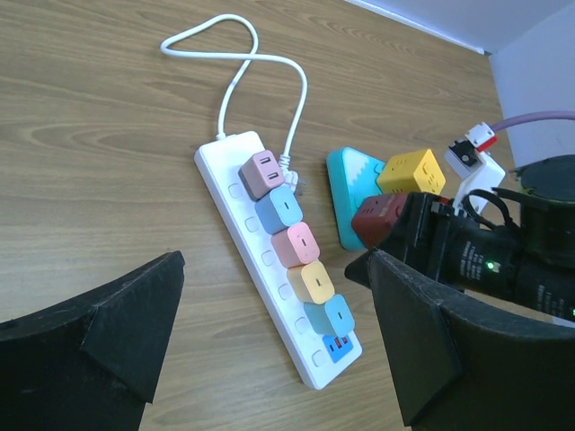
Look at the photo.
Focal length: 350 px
Putting the power strip into the spot the yellow plug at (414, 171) currently occupies means moving it which way in the image, left or right?
A: right B: left
A
Swinging the camera left or right: which one points it more away from the yellow plug?
A: left B: right
A
Suppose a check flags an error unless the power strip sits left of the gripper from the camera's view. Would the check pass?
A: no B: yes
B
